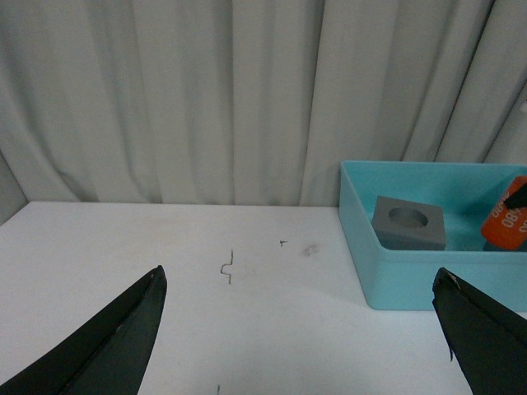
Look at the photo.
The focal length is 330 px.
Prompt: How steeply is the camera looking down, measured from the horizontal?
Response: 31 degrees

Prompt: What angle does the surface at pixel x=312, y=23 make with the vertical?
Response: 3 degrees

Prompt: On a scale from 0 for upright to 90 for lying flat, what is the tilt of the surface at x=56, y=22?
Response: 1 degree

